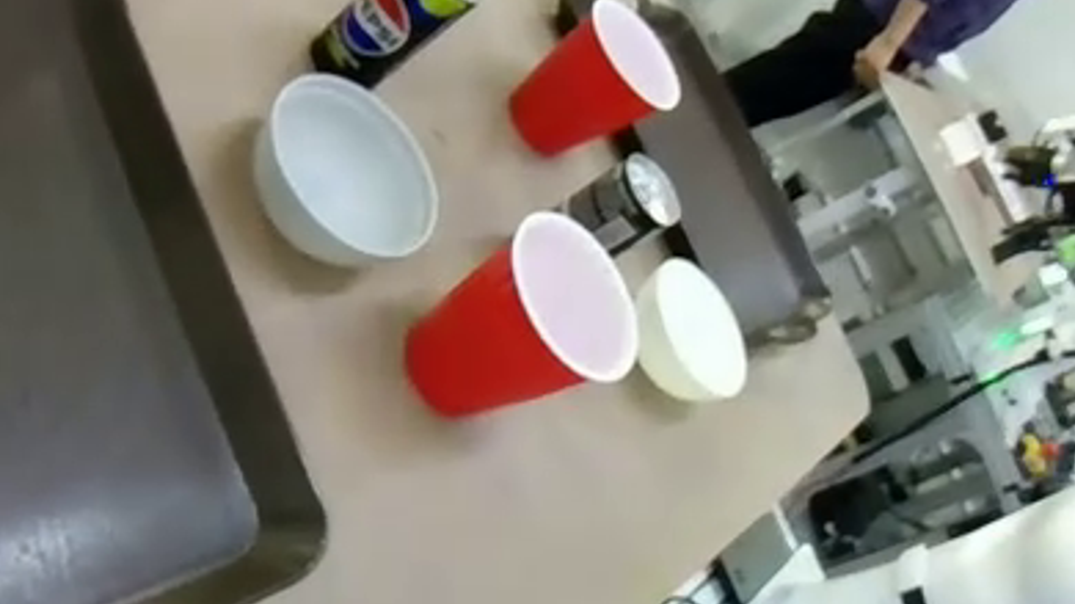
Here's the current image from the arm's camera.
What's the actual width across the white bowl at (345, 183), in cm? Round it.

Approximately 11 cm

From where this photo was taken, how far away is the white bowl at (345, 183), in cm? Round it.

Approximately 58 cm

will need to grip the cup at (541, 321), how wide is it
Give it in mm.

Approximately 77 mm

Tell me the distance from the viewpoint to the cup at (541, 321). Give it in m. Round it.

Approximately 0.50 m

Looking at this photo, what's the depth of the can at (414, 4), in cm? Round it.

Approximately 56 cm

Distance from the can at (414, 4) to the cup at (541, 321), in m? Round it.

Approximately 0.21 m

